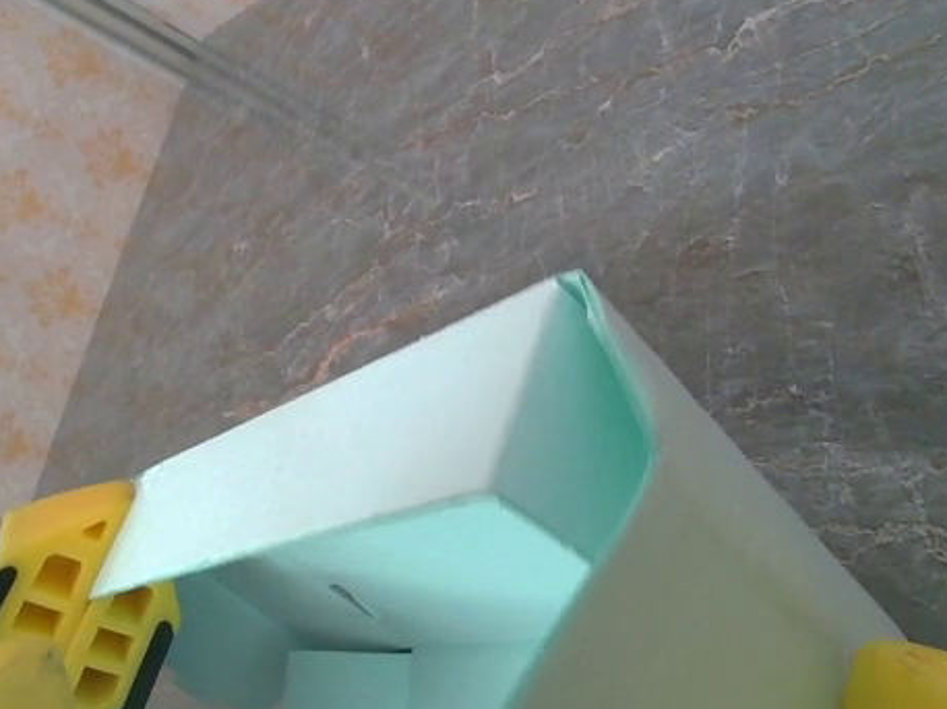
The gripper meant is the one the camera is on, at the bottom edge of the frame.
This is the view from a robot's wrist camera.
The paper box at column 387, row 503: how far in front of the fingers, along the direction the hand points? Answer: Still 3.2 cm.
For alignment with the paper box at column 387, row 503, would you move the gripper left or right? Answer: Going by the photo, left.
